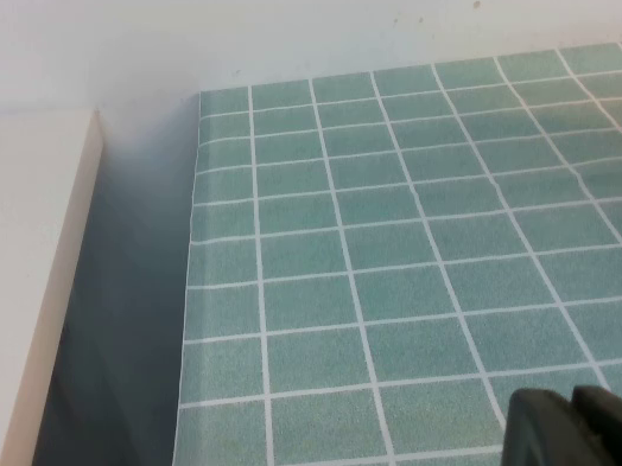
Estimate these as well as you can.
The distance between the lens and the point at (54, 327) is 40.2 centimetres.
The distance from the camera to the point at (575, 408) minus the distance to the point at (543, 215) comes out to -32.8 centimetres.
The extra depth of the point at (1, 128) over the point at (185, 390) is 24.9 centimetres.
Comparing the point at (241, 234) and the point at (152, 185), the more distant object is the point at (152, 185).
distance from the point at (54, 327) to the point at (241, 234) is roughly 12.1 centimetres
